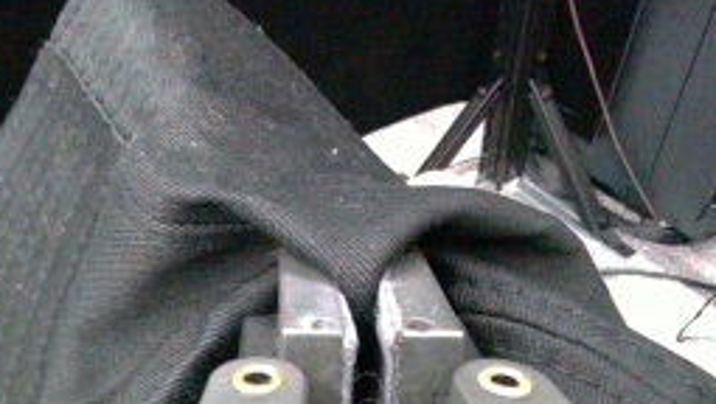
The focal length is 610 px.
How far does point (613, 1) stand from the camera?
1.31m

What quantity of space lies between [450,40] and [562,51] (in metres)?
0.25

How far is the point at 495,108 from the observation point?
148.8 cm

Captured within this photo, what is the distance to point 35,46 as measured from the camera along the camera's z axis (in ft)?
2.99

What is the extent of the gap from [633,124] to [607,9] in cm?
24.8

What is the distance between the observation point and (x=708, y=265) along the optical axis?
1401mm

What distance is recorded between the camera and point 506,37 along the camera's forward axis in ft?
4.58

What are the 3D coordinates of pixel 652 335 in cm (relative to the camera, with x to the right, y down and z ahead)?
(57.7, 26.6, 127.0)

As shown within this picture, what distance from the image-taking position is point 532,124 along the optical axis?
1.54 metres

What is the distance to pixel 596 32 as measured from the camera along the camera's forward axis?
1363 mm

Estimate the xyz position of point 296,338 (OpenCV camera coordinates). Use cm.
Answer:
(-0.8, 1.8, 7.8)

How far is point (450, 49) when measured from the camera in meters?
1.44

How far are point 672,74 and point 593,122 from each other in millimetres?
205

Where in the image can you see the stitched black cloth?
(153,152)

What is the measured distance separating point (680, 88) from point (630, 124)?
136 millimetres
